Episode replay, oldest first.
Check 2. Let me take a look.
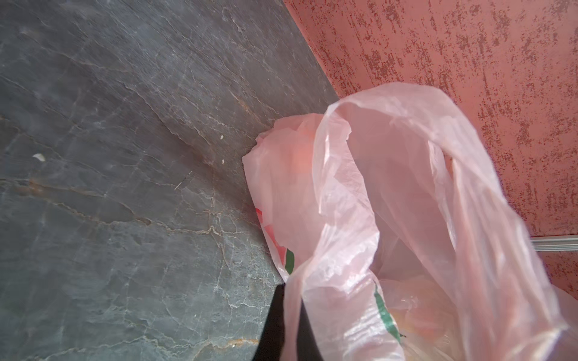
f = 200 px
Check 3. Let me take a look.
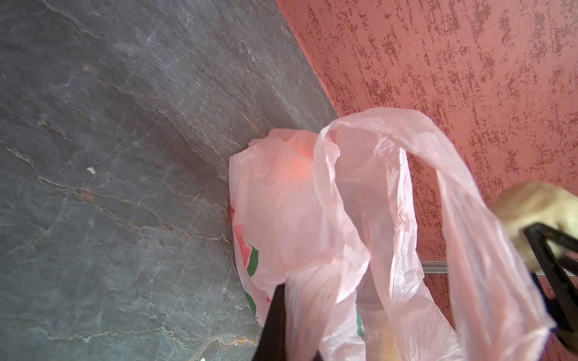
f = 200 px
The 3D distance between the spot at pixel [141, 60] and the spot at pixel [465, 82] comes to 601mm.
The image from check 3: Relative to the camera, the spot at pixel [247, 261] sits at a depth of 228mm.
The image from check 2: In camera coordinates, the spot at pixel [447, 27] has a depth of 401mm.
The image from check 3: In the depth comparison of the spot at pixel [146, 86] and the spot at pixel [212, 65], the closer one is the spot at pixel [146, 86].
